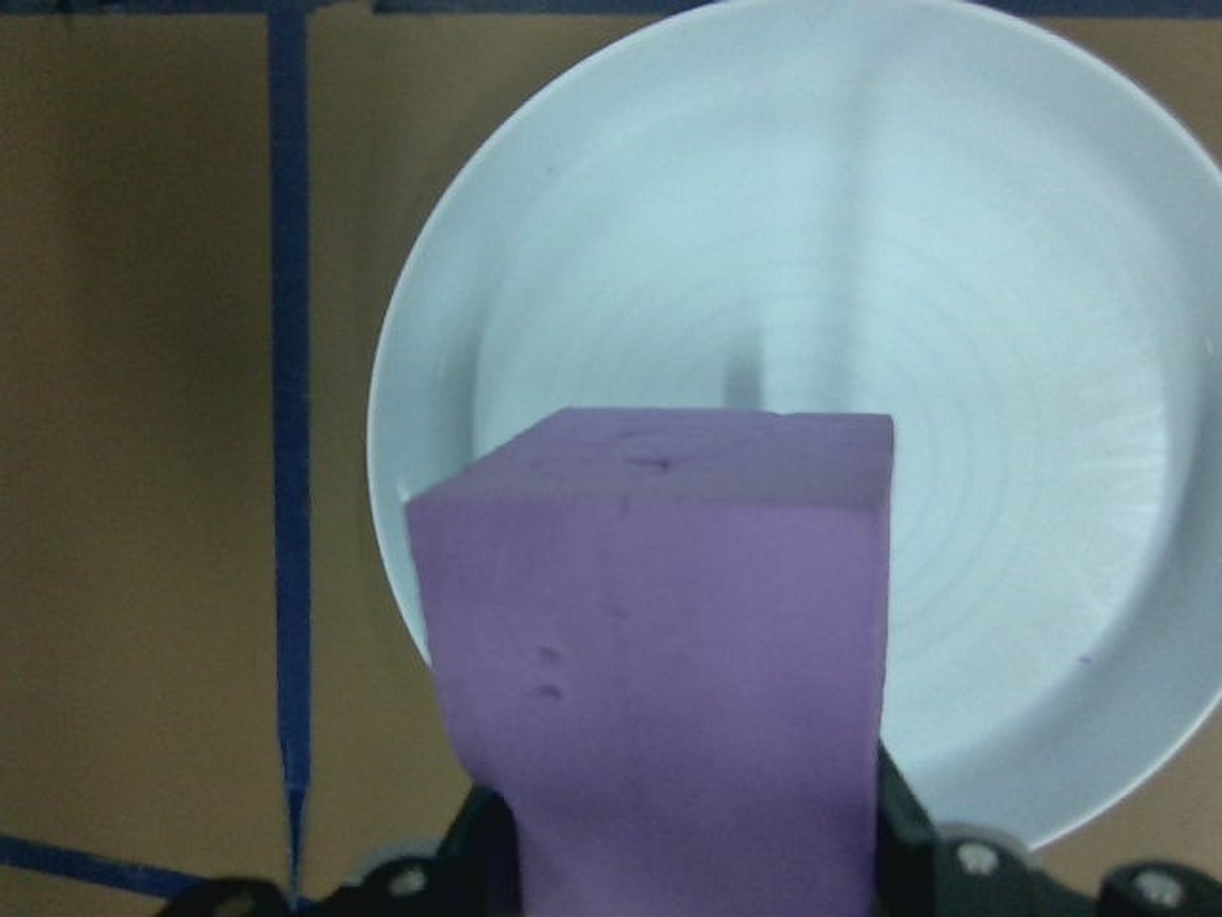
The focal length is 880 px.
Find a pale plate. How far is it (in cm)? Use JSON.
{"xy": [905, 209], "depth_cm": 18.3}
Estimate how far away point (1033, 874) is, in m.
0.108
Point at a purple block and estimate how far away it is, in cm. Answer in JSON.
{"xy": [655, 583], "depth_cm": 10.9}
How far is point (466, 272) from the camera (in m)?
0.196
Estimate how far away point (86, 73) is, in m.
0.217
